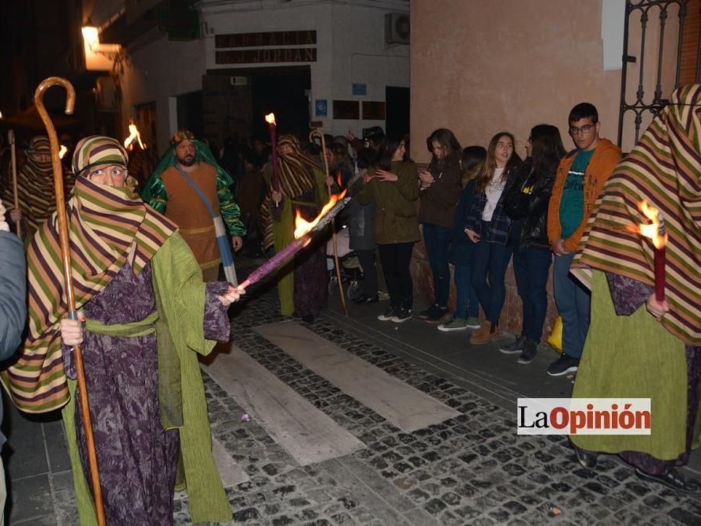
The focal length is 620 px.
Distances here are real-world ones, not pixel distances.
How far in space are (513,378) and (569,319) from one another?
72 centimetres

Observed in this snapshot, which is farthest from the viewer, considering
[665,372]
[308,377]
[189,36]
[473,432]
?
[189,36]

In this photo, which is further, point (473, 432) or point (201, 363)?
point (201, 363)

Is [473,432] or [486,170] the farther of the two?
[486,170]

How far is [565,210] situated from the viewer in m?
5.34

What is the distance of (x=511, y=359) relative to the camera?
6.09 m

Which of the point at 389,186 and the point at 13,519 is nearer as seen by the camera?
the point at 13,519

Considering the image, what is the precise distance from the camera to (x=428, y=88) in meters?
8.29

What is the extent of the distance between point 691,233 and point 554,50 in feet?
11.8

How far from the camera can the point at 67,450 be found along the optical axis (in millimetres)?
4577

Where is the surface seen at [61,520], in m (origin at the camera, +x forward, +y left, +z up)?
(3.73, 1.73, -1.55)

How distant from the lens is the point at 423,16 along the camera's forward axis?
830 centimetres

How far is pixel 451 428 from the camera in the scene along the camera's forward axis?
4.71m

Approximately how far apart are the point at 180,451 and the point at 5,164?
8.31 meters

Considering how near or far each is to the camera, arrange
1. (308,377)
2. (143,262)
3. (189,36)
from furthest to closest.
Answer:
(189,36), (308,377), (143,262)

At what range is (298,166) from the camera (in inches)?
290

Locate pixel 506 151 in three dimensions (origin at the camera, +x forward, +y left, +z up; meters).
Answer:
(6.16, -1.54, 1.10)

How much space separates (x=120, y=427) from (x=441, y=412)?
8.80 feet

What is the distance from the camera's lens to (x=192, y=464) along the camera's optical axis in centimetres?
343

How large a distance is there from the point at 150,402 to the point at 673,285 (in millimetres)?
2982

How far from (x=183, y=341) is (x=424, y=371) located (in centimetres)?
312

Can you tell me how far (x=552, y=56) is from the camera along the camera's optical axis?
6.57 meters

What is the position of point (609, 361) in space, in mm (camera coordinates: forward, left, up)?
(3896, -1622, -617)
